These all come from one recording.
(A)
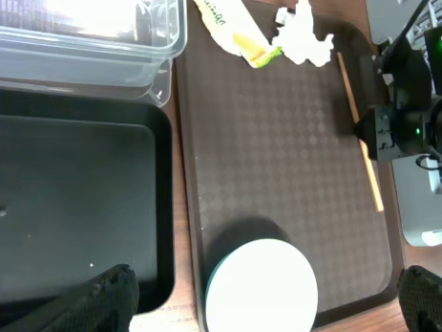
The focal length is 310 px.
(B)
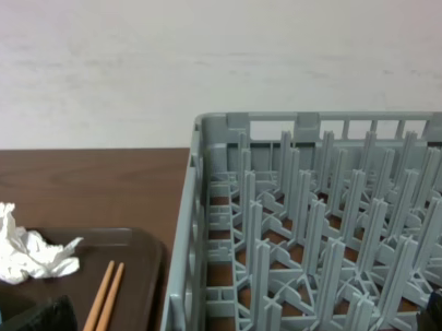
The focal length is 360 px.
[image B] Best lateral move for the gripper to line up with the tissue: left.
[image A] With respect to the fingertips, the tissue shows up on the right side of the frame.
